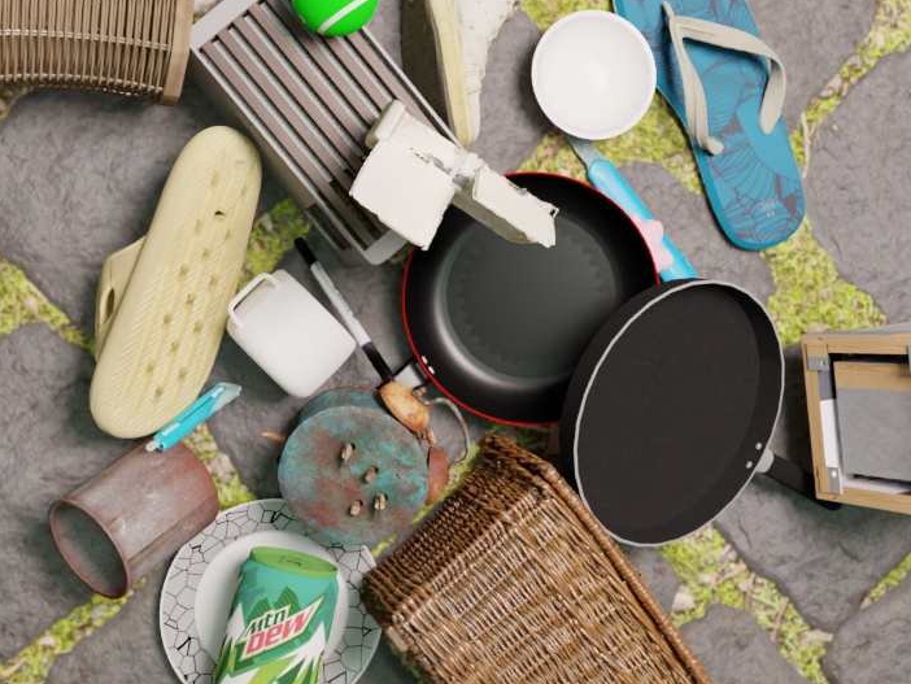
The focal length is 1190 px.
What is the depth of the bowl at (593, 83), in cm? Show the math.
Edge pixels: (593, 9), (593, 141)
Real span across the line of sight ≈ 11.4 cm
Span in pixels = 141 - 9 = 132 px
Distance = focal length · real span / span in pixels = 1190 · 11.4 / 132 = 102.8 cm
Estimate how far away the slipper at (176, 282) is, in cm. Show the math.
Edge pixels: (215, 125), (121, 438)
Real span across the line of sight ≈ 26.5 cm
Span in pixels = √((215 - 121)² + (438 - 125)²) = 327 px
Distance = focal length · real span / span in pixels = 1190 · 26.5 / 327 = 96.4 cm
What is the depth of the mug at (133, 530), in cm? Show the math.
Edge pixels: (66, 562), (206, 468)
Real span across the line of sight ≈ 13.5 cm
Span in pixels = √((206 - 66)² + (562 - 468)²) = 169 px
Distance = focal length · real span / span in pixels = 1190 · 13.5 / 169 = 95.1 cm
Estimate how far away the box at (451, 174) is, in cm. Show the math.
Edge pixels: (373, 126), (551, 246)
Real span across the line of sight ≈ 15.0 cm
Span in pixels = √((551 - 373)² + (246 - 126)²) = 215 px
Distance = focal length · real span / span in pixels = 1190 · 15.0 / 215 = 83.0 cm
